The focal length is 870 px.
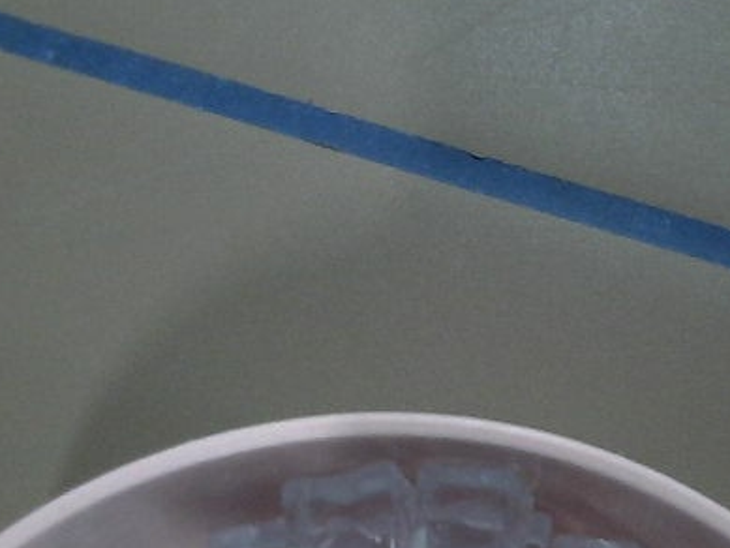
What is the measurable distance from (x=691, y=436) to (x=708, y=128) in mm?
82

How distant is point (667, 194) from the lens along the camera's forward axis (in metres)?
0.227

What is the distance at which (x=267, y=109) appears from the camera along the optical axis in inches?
9.47

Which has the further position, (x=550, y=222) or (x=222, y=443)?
(x=550, y=222)

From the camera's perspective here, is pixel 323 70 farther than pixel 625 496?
Yes

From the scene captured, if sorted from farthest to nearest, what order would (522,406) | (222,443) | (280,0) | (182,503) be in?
(280,0)
(522,406)
(182,503)
(222,443)

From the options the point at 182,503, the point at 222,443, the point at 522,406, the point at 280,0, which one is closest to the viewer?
the point at 222,443

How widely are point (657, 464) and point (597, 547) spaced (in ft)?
0.185

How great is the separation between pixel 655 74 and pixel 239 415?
144mm

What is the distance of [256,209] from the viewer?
238 mm

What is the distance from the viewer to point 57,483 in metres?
0.235

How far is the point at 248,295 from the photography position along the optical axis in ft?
0.772

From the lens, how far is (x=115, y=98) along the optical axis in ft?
0.805

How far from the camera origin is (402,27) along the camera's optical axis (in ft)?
0.788

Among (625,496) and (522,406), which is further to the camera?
(522,406)

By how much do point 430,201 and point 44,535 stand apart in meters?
0.133

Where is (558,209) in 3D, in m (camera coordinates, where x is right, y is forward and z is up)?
(0.051, 0.229, 0.017)

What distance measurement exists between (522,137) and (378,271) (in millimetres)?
53

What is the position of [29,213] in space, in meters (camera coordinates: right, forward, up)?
(-0.089, 0.244, 0.016)

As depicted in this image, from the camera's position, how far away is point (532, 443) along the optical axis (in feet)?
0.427

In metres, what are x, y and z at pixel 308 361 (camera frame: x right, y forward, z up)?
(-0.015, 0.232, -0.023)

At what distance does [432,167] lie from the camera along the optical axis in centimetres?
23.4

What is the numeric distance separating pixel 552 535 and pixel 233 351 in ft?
0.334
